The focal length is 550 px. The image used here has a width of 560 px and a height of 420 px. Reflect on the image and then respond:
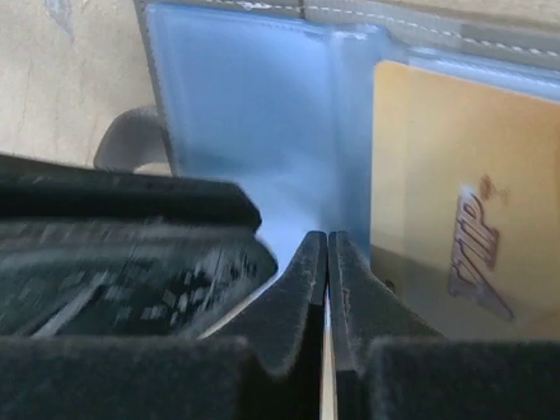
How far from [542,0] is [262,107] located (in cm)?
7.3

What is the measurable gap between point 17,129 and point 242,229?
0.606 feet

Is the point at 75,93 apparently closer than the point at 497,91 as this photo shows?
No

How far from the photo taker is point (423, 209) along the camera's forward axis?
12.2 centimetres

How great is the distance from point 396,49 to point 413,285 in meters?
0.057

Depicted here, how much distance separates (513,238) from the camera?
11.1cm

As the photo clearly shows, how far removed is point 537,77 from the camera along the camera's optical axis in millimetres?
97

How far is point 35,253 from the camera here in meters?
0.101

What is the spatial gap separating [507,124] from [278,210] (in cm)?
7.3

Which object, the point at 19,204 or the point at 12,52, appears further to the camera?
the point at 12,52

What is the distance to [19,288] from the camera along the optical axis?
4.01 inches

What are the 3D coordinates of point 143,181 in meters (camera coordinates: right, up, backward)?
(-0.031, 0.007, -0.132)

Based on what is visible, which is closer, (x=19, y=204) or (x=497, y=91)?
(x=497, y=91)

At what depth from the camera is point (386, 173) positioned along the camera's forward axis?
0.125m

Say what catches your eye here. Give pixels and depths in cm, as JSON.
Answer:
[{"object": "gold card", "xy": [516, 208], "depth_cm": 10.8}]

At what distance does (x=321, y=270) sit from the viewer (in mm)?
115

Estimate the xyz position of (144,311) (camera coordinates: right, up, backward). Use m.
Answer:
(-0.027, -0.020, -0.116)

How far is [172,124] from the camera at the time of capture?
0.170 m
